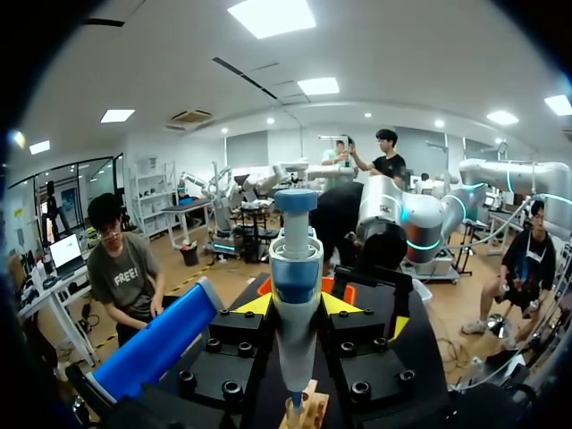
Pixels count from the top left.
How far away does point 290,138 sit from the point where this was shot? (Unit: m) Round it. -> Roughly 5.2 meters
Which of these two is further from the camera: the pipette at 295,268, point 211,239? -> Point 211,239
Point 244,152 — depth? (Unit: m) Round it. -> Roughly 5.8 meters
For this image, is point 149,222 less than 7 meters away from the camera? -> Yes
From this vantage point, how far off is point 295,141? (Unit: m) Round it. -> Roughly 5.1 meters
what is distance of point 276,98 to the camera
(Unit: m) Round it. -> Roughly 3.0 meters
